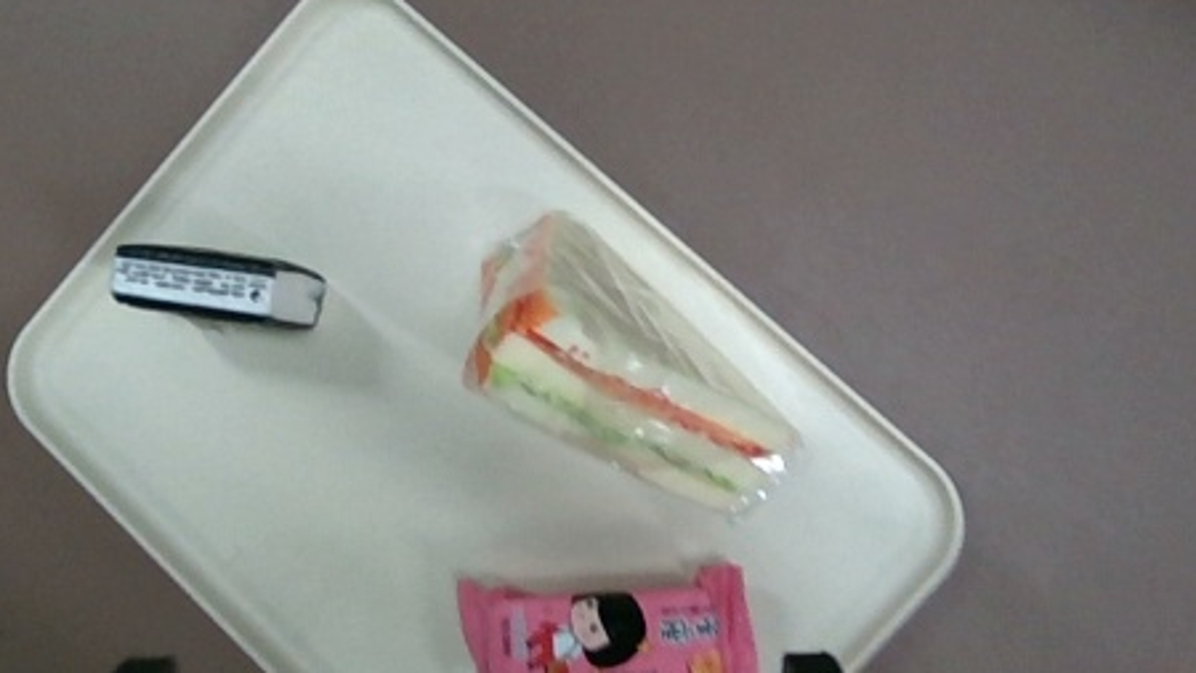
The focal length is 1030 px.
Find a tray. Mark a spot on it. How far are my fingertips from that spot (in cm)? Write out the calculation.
Where the fingertips would meet: at (489, 664), depth: about 15.5 cm
Tray: at (314, 477), depth: about 47.0 cm
Ahead = object depth - fingertip depth = 47.0 - 15.5 = 31.5 cm
Right of the fingertips: about -10.0 cm
Down from the fingertips: about 2.2 cm
Straight-line distance = sqrt(ahead^2 + right^2 + down^2) = sqrt(31.5^2 + (-10.0)^2 + 2.2^2) = 33.1 cm
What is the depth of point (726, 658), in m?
0.41
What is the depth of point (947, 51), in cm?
44.5
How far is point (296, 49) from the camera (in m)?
0.48
